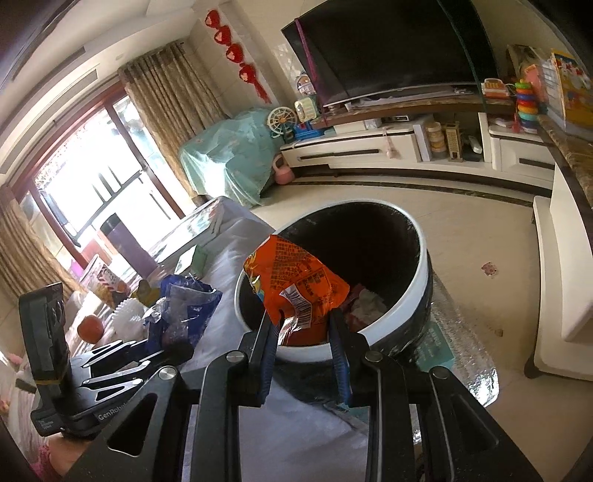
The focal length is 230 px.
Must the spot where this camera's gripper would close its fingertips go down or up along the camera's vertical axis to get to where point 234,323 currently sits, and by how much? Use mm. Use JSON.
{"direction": "down", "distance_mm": 33}

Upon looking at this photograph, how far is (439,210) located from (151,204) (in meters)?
3.274

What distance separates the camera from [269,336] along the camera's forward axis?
3.77 inches

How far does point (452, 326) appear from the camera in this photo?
0.354 m

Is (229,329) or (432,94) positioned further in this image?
(432,94)

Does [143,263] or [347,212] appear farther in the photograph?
[143,263]

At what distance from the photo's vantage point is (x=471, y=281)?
1.843 feet

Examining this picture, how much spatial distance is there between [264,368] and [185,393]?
0.105ft

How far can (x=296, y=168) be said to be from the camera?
168.9 cm

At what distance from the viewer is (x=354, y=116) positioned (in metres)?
1.047

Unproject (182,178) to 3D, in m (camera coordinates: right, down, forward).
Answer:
(-1.175, -0.769, 1.958)

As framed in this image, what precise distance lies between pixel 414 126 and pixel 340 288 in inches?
43.16

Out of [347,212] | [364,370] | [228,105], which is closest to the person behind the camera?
[364,370]

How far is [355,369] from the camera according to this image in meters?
0.074

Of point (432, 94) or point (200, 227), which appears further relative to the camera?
point (432, 94)

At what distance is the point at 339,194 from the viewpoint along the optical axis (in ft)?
4.265

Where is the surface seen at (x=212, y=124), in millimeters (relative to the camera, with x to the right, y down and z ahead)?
(-952, -1415, 2022)

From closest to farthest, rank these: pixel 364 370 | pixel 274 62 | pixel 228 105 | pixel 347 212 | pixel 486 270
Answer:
pixel 364 370 → pixel 347 212 → pixel 486 270 → pixel 274 62 → pixel 228 105

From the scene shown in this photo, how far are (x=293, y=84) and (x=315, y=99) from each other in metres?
0.342

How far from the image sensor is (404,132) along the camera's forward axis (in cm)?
90.1

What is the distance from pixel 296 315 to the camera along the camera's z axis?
0.111m

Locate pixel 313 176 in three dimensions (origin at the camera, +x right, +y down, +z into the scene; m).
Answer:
(0.090, -0.596, 1.638)

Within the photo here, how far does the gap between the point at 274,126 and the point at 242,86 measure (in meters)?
0.704

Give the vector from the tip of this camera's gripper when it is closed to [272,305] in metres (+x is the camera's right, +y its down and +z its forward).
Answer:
(-0.015, -0.013, -0.022)

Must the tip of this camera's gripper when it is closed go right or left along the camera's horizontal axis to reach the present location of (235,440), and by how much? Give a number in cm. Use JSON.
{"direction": "left", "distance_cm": 1.9}

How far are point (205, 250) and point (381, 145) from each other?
3.467ft

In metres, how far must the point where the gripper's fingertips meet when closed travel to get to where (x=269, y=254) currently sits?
0.043
